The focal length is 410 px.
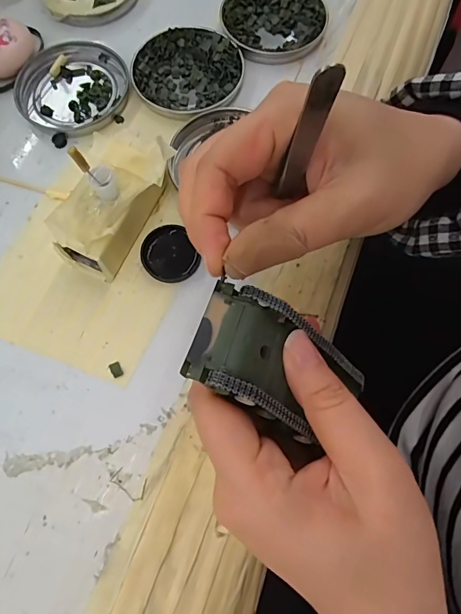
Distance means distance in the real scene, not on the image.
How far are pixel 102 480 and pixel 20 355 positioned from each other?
0.083m

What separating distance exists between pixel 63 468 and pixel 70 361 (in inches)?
2.19

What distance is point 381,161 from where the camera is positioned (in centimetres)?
16.0

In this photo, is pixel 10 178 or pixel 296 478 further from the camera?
pixel 10 178

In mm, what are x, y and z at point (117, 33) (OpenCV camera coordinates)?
(-89, -215, 303)

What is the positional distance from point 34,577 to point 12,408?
0.267ft

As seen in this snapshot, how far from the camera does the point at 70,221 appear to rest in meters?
0.213

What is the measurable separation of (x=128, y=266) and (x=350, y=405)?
0.495ft

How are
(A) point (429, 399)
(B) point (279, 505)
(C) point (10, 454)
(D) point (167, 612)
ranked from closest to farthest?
(B) point (279, 505) → (D) point (167, 612) → (C) point (10, 454) → (A) point (429, 399)

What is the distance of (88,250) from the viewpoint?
212mm

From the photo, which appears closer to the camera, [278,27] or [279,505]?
[279,505]

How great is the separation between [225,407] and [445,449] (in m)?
0.212

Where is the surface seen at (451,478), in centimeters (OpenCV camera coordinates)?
(13.8, 10.7, 27.2)

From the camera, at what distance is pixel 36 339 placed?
23.1cm

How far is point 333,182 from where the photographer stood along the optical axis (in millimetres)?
162

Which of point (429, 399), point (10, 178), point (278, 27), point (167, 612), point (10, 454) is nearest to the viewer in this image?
point (167, 612)

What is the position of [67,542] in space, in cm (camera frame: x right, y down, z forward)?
(-8.1, 11.6, 20.5)

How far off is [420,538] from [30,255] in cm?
24.0

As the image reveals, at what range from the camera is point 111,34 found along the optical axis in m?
0.303

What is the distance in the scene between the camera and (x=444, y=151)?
176mm

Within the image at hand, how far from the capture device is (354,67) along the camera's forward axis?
290 mm

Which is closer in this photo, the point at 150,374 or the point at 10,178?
the point at 150,374

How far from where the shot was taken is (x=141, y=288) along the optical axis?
0.790 ft
